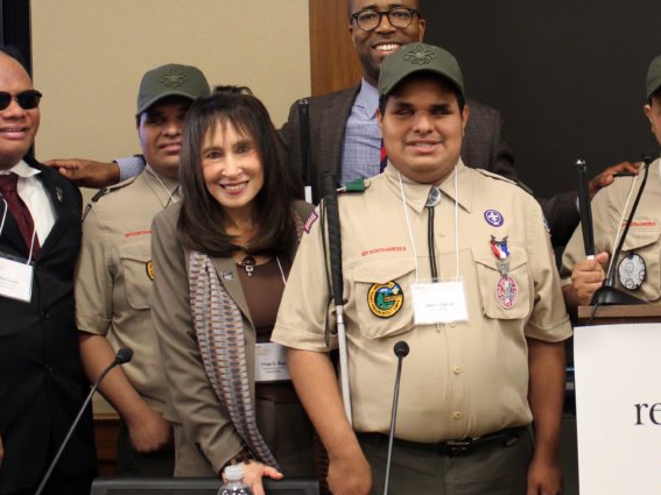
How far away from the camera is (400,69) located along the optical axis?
255 cm

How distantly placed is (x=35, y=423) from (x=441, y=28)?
2.09 metres

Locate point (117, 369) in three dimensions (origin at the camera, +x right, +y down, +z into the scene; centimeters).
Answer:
(-58, 34, 302)

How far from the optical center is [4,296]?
116 inches

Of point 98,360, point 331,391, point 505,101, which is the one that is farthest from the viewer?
point 505,101

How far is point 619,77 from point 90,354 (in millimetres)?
2134

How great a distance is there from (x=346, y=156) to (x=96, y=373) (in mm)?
975

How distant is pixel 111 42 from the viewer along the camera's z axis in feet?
13.6

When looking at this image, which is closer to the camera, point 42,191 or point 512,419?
point 512,419

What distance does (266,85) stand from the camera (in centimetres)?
400

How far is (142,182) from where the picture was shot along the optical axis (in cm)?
323

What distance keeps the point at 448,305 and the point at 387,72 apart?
0.59 m

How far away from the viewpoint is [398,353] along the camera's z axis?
7.58ft

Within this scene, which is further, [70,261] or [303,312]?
[70,261]

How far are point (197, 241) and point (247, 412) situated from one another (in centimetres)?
43

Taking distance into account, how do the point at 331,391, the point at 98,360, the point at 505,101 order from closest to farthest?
the point at 331,391 < the point at 98,360 < the point at 505,101

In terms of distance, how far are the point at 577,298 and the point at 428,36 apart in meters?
1.83

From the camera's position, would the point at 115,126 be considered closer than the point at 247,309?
No

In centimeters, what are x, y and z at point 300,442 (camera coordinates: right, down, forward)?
(-7, 48, 270)

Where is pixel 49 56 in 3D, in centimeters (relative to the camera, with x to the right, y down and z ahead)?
(-106, -72, 419)

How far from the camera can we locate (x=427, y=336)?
2435 mm

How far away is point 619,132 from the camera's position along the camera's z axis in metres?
3.95

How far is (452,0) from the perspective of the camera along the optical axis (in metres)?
4.07
